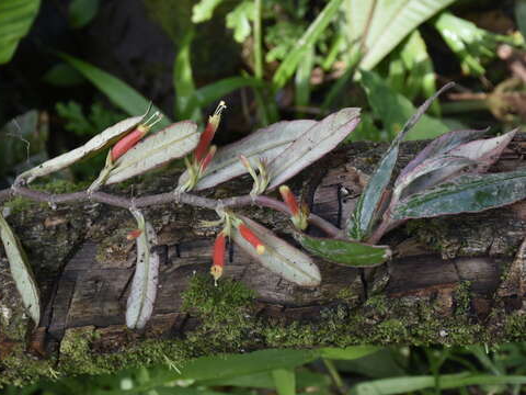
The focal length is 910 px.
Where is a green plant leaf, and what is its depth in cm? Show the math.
Pixel: (382, 179)
Edges: (352, 236), (446, 85)
Span in the image = sqrt((446 - 352)**2 + (236 - 85)**2) = 178 px
Actual span ~ 9.4 cm
Distance from the camera = focal length * actual span / span in the image = 910 * 9.4 / 178 = 48.1 cm
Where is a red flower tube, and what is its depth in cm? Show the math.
Pixel: (208, 133)
Edges: (196, 161), (223, 101)
Span in the image = sqrt((223 - 196)**2 + (161 - 101)**2) = 66 px
Actual span ~ 3.6 cm
Distance from the camera = focal length * actual span / span in the image = 910 * 3.6 / 66 = 49.6 cm
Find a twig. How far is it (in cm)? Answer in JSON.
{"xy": [134, 200], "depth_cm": 50.7}
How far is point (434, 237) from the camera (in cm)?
49.5
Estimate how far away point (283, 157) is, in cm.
50.1
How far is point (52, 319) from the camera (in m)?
0.513
